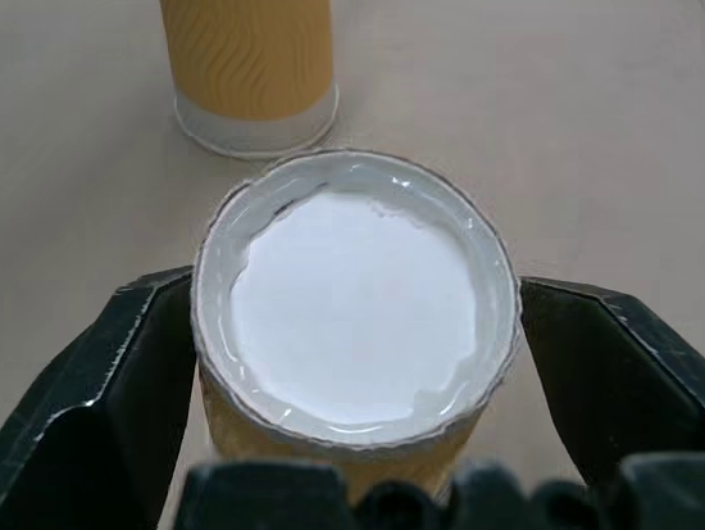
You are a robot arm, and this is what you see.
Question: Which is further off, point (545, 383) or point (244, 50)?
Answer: point (244, 50)

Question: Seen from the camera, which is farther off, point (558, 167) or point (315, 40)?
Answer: point (558, 167)

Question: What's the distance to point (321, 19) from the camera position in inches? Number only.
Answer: 6.8

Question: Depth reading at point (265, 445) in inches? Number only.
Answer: 2.7

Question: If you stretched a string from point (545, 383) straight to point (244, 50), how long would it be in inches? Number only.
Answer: 5.2

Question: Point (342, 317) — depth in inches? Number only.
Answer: 3.2

